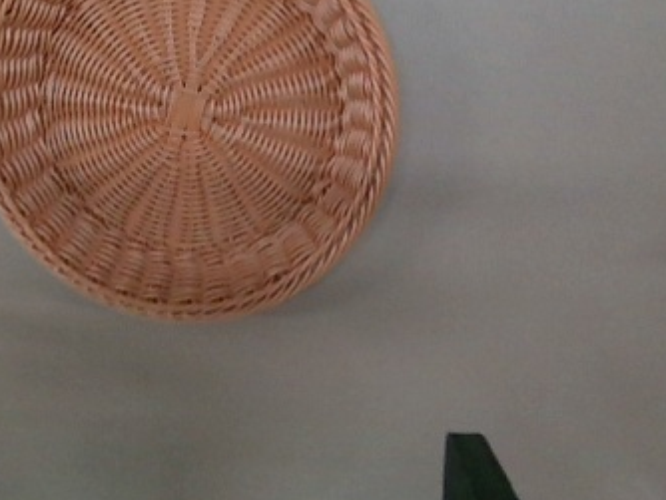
the spot at pixel (236, 315) vs the spot at pixel (252, 403) nearer camera = the spot at pixel (236, 315)
the spot at pixel (22, 68) vs the spot at pixel (385, 423) nearer camera = the spot at pixel (22, 68)
the spot at pixel (345, 279) depth = 607 mm
the spot at pixel (571, 168) depth estimate = 586 mm
range the spot at pixel (22, 68) to the spot at pixel (236, 315) = 230 mm
distance camera to the spot at pixel (595, 365) = 634 mm
line length the spot at pixel (571, 168) to the spot at pixel (595, 365) = 163 mm
measured distance the spot at pixel (345, 279) to the spot at pixel (252, 403) = 131 mm
